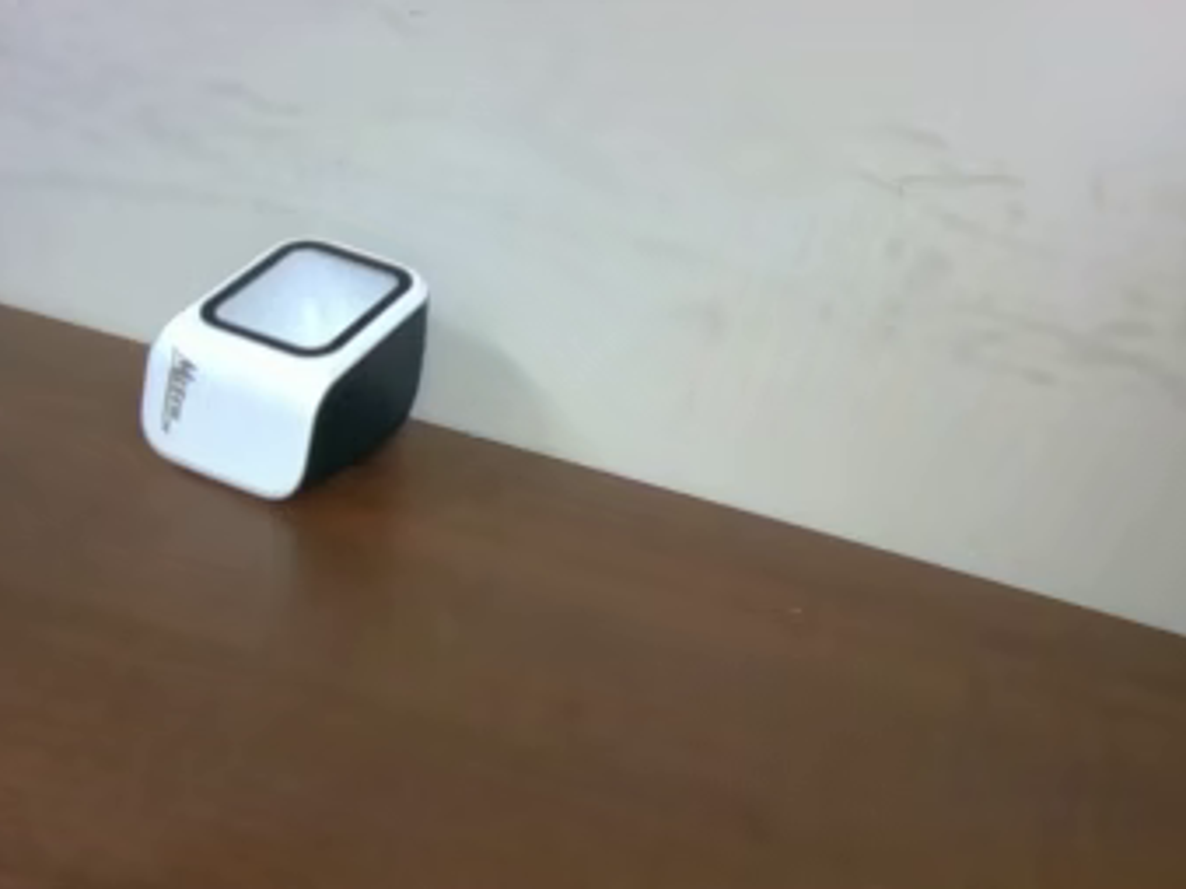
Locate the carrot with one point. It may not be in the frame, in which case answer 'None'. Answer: None
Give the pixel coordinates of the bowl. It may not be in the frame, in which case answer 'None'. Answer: None
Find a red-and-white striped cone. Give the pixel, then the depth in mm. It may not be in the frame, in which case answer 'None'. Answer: None
